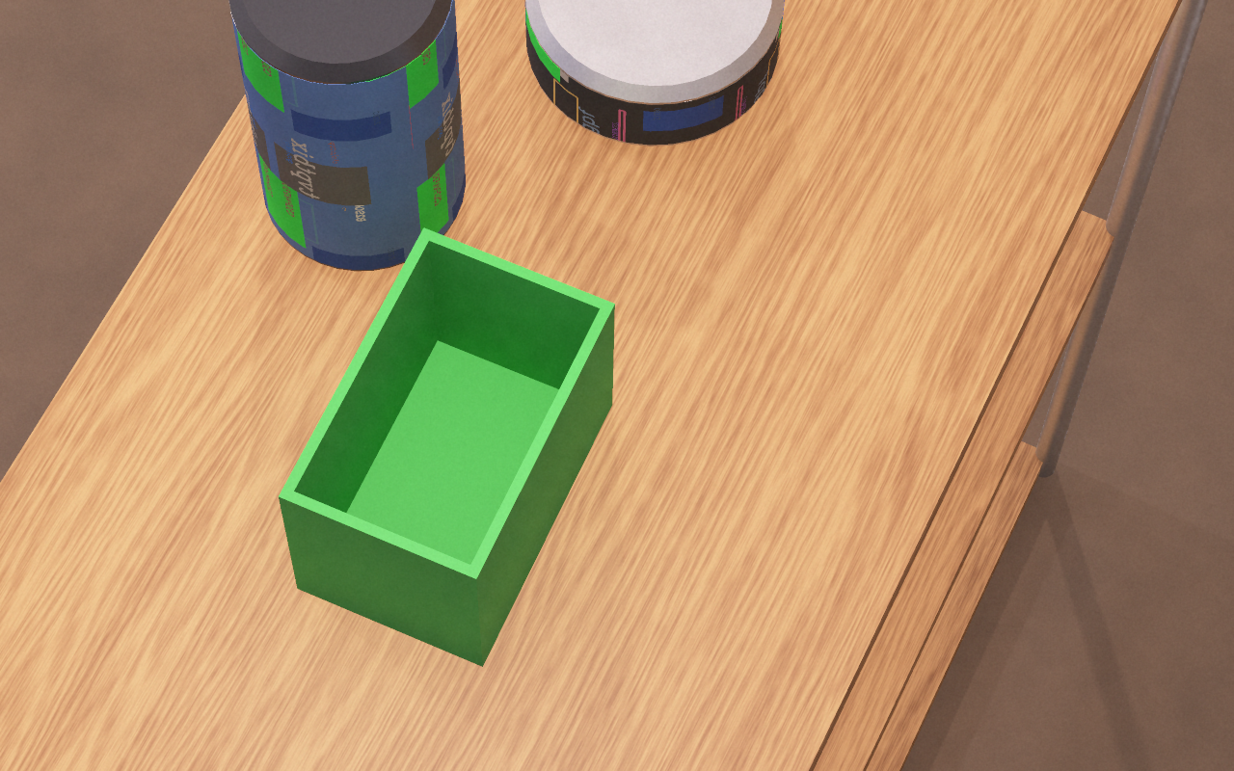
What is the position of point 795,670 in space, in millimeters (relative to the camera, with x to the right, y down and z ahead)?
(54, 87, 951)

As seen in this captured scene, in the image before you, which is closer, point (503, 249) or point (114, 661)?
point (114, 661)

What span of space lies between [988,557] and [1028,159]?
436mm

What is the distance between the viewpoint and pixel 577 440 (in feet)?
3.140

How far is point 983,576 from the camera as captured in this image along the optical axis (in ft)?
4.704

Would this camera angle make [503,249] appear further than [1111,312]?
No

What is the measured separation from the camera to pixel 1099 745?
141.5 centimetres

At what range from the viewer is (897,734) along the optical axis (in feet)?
4.590

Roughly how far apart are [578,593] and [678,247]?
12.6cm

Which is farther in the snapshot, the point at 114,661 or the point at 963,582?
the point at 963,582

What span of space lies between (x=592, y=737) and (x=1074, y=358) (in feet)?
1.596

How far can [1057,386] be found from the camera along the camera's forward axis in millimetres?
1398

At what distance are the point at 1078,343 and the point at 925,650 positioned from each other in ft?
0.538

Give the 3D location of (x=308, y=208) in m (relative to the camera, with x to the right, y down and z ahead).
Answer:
(-0.096, -0.055, 0.976)

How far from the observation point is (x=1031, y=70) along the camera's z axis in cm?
104.8

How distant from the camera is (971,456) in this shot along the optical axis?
122.2 cm

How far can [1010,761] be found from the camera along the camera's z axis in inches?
55.54

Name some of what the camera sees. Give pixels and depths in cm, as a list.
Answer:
- bin (450, 445): 98.0 cm
